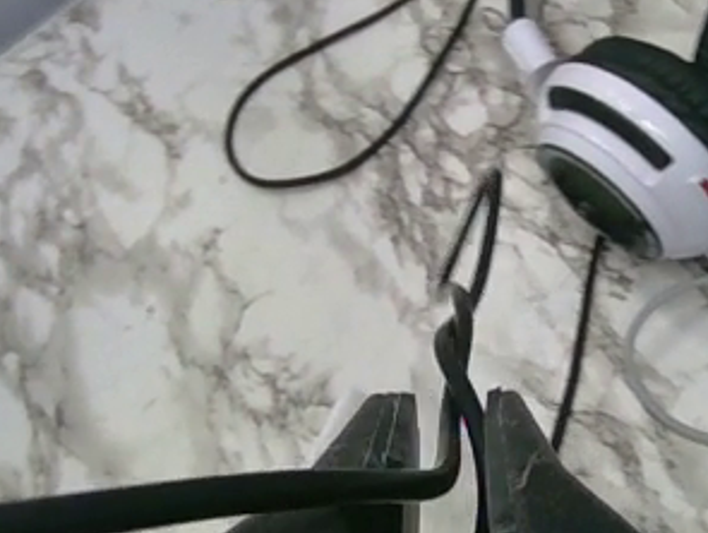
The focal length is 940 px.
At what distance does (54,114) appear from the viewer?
2.040 feet

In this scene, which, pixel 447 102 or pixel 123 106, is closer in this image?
pixel 447 102

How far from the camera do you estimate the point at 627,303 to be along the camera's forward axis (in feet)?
1.310

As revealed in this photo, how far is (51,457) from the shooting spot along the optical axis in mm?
491

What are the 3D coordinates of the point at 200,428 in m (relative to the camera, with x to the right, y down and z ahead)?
(-0.072, 0.077, 0.462)

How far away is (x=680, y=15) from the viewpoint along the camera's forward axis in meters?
0.461

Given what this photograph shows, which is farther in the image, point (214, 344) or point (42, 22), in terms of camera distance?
point (42, 22)

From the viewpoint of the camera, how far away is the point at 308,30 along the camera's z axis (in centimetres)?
56.4

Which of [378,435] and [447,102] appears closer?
[378,435]

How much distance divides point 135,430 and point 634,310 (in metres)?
0.248

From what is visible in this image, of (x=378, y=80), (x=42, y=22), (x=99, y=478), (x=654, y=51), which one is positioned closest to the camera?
(x=654, y=51)

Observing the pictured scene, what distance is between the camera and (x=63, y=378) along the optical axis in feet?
1.682

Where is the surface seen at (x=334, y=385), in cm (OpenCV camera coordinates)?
(-0.8, 5.5, 44.2)

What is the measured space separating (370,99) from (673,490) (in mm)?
268

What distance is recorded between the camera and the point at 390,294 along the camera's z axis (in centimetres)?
45.3

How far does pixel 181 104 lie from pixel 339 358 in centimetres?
21.2

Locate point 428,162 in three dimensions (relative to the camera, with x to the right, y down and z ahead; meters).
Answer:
(0.039, -0.053, 0.481)

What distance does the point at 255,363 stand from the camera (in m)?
0.466

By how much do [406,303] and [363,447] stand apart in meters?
0.333

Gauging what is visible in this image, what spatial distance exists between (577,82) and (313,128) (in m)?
0.205

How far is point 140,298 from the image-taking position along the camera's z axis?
517mm

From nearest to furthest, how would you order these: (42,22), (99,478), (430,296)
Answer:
1. (430,296)
2. (99,478)
3. (42,22)

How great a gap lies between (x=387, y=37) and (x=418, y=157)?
90 mm
